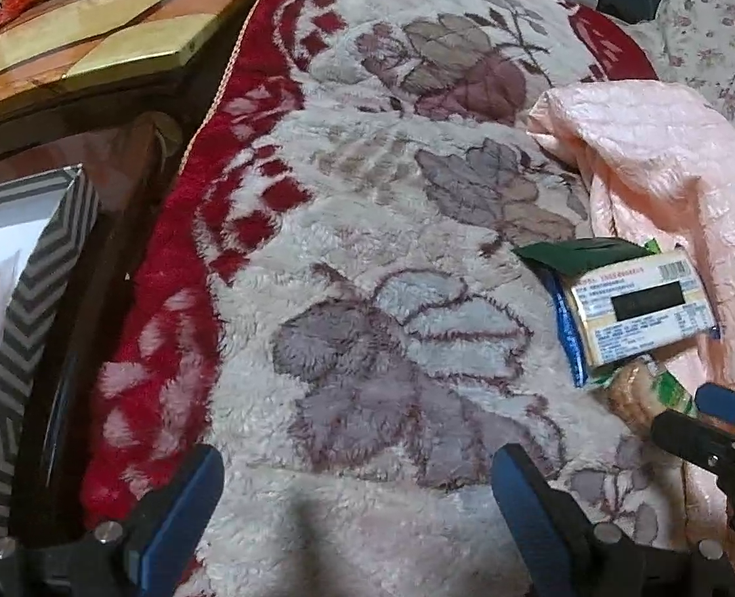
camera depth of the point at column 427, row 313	20.6 centimetres
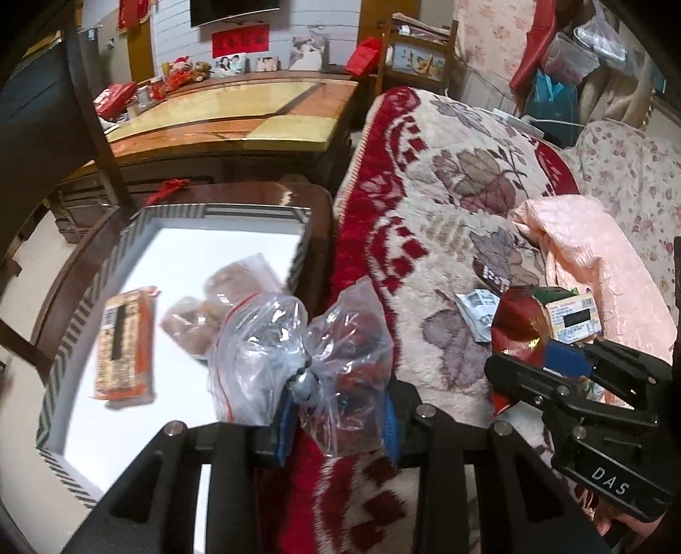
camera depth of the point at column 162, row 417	16.1 centimetres
